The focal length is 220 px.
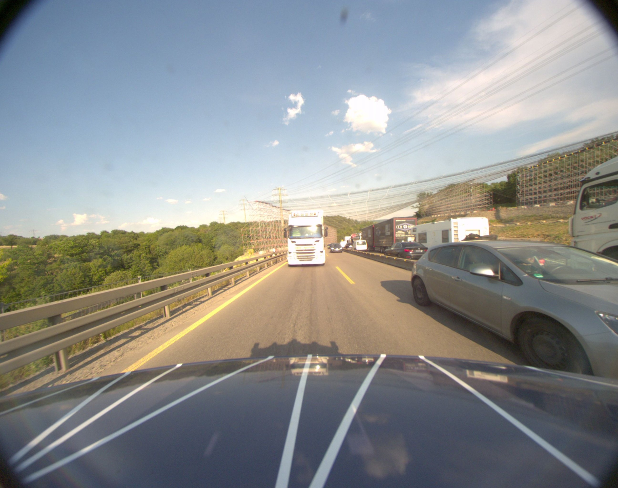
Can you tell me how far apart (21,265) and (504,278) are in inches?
4447

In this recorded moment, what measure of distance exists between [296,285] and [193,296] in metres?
4.08

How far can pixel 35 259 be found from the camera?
67609mm

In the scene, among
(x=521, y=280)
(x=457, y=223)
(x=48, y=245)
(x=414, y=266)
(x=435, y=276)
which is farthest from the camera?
(x=48, y=245)

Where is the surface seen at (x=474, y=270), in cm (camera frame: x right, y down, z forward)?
(361, 53, 476)

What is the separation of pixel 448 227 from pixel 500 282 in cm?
1197

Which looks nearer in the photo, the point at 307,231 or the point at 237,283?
the point at 237,283

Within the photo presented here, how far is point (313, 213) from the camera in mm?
16579

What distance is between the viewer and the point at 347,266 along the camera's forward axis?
14.6m

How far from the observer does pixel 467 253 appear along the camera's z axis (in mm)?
4410

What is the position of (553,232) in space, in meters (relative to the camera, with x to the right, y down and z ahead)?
(68.53, -3.98, 61.02)

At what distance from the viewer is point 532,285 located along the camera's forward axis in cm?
314

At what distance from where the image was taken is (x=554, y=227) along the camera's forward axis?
6354cm

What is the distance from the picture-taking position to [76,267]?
7227cm

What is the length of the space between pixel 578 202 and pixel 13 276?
363 feet

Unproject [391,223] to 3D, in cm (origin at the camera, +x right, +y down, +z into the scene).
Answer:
(881, -248, 2346)

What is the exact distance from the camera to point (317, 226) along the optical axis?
14.9 meters

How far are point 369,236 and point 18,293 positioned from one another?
9588 cm

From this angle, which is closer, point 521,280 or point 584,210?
point 521,280

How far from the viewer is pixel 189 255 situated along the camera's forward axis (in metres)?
54.8

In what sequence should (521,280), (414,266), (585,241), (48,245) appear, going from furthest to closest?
(48,245) → (585,241) → (414,266) → (521,280)

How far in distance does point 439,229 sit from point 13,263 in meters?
107

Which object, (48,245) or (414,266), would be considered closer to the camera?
(414,266)
